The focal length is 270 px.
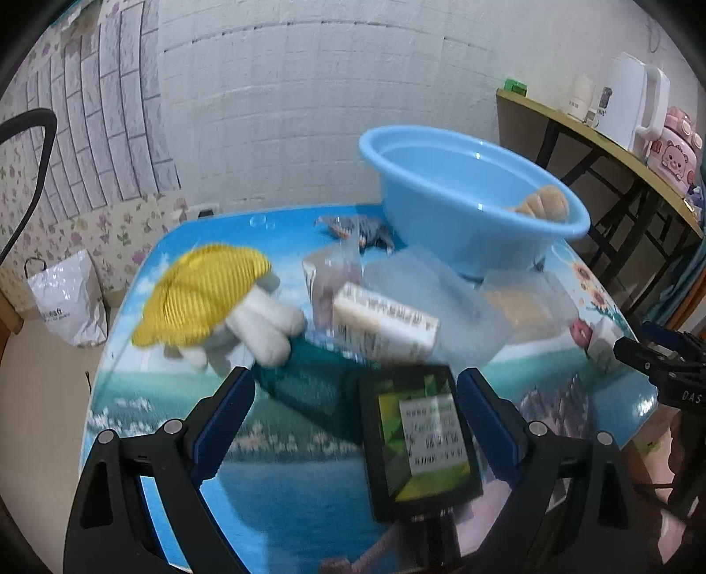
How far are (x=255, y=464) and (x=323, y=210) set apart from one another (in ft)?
0.890

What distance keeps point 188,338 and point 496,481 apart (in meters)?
0.202

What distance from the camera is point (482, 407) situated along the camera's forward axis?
8.0cm

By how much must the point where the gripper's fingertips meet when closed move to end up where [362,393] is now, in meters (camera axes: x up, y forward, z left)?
(-0.019, 0.011, -0.005)

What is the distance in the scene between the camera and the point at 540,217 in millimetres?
207

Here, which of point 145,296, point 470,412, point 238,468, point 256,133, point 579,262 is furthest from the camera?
point 256,133

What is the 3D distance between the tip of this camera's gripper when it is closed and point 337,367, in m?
0.040

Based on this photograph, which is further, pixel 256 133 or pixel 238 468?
pixel 256 133

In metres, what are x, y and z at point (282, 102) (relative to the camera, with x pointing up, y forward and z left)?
(0.448, 0.499, 0.167)

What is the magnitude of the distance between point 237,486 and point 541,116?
1.005m

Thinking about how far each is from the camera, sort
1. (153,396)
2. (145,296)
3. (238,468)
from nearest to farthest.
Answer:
(238,468)
(153,396)
(145,296)

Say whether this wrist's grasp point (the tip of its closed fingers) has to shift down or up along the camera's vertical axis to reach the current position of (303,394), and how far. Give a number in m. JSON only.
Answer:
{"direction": "down", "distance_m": 0.024}

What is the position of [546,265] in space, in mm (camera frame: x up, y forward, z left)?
(38, 273, -237)

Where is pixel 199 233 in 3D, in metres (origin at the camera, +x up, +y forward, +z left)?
(0.074, 0.279, 0.184)

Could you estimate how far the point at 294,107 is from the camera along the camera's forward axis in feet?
1.687

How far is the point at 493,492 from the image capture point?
0.116 m

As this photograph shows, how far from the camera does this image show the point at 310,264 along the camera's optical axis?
18.1cm

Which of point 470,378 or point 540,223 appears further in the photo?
point 540,223

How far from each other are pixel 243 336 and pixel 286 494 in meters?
0.096

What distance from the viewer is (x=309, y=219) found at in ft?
0.977

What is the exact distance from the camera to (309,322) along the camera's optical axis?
0.202 metres

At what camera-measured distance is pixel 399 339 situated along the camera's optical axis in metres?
0.145

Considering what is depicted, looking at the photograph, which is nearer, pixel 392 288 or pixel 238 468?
pixel 238 468

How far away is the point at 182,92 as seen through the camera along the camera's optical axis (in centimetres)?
40.6

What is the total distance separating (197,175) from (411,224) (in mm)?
638

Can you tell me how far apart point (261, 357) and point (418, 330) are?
0.091 m

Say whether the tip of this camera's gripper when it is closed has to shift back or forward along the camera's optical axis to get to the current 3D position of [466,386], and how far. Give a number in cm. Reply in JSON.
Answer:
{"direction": "back", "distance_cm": 3.5}
